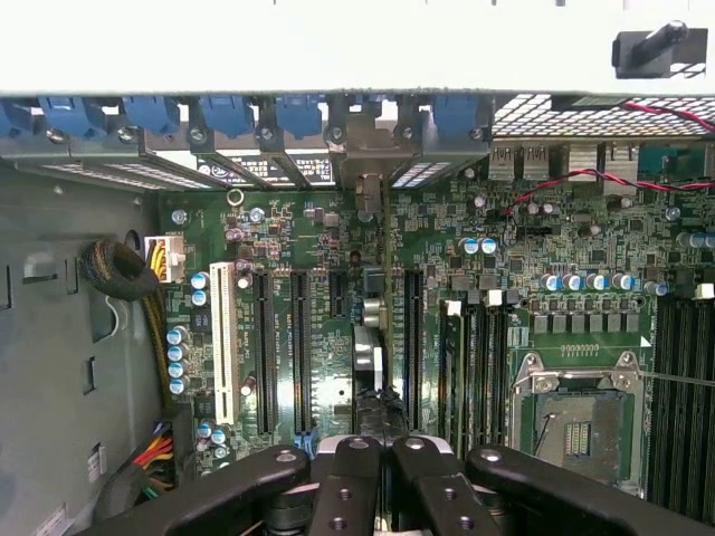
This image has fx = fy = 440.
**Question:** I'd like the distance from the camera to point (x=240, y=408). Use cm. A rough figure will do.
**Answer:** 24 cm

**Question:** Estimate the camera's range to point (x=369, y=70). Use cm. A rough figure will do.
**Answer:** 9 cm

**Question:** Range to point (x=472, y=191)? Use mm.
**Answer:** 237 mm

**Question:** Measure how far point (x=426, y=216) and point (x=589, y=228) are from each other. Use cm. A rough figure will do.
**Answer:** 9 cm

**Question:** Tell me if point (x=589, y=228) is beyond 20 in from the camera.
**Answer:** no

